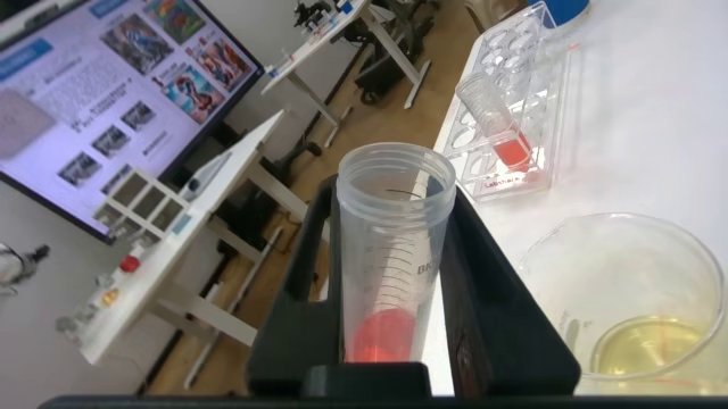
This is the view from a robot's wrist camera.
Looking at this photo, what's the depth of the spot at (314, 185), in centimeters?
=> 289 centimeters.
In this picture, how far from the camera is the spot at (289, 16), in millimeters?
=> 3664 millimeters.
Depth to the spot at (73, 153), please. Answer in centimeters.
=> 225 centimeters.
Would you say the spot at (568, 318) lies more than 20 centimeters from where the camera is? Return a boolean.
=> True
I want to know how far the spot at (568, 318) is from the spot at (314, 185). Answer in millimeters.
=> 2685 millimeters.
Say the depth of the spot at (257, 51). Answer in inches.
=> 134 inches.
